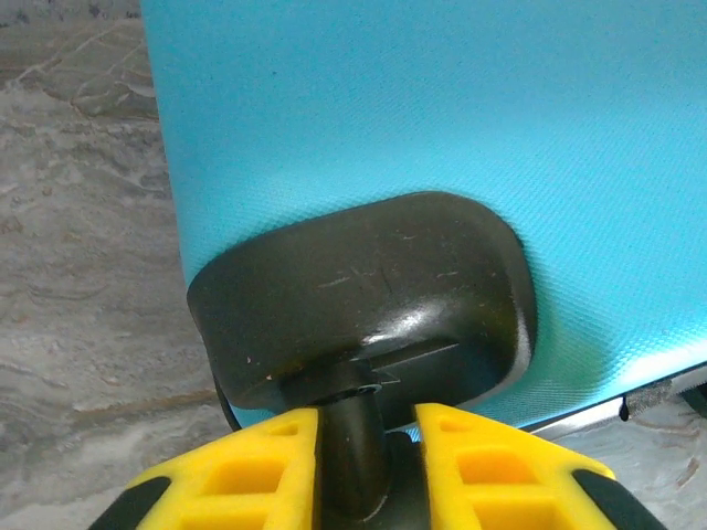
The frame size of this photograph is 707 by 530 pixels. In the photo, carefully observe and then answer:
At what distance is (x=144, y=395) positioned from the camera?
26.5 cm

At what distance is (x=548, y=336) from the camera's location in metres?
0.102

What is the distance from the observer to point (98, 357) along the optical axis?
10.70 inches

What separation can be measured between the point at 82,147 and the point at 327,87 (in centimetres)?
31.7

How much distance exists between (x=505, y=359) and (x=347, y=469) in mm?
44

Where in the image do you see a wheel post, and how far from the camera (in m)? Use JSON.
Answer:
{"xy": [351, 453], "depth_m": 0.085}

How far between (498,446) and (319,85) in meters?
0.094

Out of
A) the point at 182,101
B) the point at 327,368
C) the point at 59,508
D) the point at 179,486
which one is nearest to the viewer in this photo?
the point at 179,486

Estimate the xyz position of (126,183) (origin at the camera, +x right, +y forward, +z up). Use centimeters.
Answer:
(-17.9, 33.2, 6.3)

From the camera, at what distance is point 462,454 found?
0.223ft

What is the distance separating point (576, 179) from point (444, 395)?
0.064 m

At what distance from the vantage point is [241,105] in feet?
0.357

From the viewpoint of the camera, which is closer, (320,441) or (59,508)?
(320,441)

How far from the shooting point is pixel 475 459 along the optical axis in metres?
0.069

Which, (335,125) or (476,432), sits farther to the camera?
(335,125)

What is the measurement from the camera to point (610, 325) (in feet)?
0.323

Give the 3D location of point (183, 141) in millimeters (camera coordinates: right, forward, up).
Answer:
(-44, 108, 31)

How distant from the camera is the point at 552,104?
118mm
